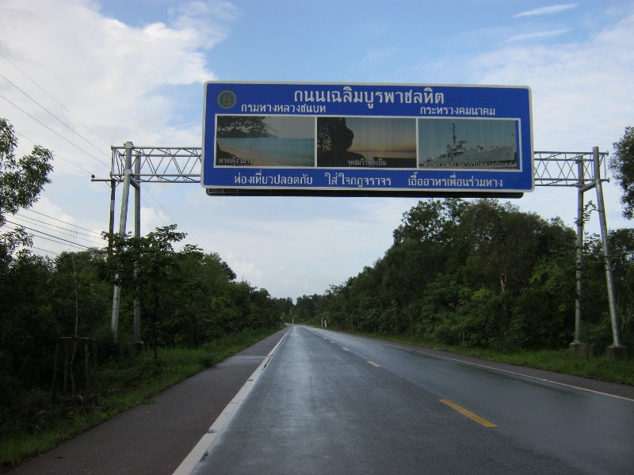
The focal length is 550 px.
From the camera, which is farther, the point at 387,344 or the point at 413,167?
the point at 387,344

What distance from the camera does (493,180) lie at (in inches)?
614

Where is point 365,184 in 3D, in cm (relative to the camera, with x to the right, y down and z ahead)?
(136, -149, 1523)

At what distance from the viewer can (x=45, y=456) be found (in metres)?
6.47

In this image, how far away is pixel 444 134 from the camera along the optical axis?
1560 cm

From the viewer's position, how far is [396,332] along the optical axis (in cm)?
5678

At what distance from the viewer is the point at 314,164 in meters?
15.4

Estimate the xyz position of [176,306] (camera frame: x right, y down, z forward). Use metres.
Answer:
(-4.68, 2.31, 18.17)

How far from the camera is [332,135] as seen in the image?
50.6 ft

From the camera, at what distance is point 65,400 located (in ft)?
30.9

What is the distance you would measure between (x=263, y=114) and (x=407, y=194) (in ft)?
15.5

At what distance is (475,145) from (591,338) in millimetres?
9849

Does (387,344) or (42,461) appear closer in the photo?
(42,461)

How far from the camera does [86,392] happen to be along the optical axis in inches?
379

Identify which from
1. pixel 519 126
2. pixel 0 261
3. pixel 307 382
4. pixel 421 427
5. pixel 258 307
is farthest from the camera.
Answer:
pixel 258 307

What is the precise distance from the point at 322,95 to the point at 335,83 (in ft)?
1.71

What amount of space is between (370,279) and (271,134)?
58322mm

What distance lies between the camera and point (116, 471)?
5766mm

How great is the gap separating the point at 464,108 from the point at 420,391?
838 cm

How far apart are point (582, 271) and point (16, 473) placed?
17432 millimetres

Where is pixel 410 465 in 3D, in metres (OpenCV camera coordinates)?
(1.01, 2.45, 5.86)

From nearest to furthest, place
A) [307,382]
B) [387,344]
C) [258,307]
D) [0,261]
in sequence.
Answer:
[0,261] < [307,382] < [387,344] < [258,307]

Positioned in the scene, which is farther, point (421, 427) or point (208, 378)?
point (208, 378)
